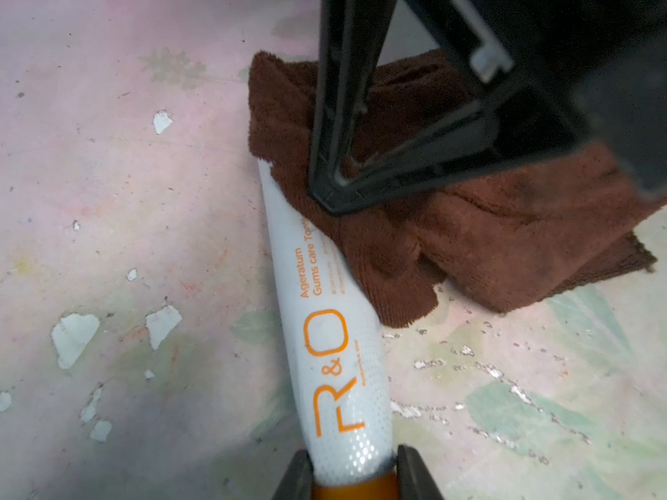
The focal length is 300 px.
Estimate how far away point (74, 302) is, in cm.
12.2
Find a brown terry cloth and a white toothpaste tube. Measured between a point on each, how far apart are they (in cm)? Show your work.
Brown terry cloth: at (528, 232), depth ≈ 11.6 cm
White toothpaste tube: at (332, 326), depth ≈ 9.5 cm
Difference across the image ≈ 8.1 cm
Depth difference = 11.6 − 9.5 = 2.1 cm
Total distance = √(difference across the image² + depth difference²) = √(8.1² + 2.1²) = 8.4 cm
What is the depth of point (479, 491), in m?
0.107
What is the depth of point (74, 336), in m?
0.118
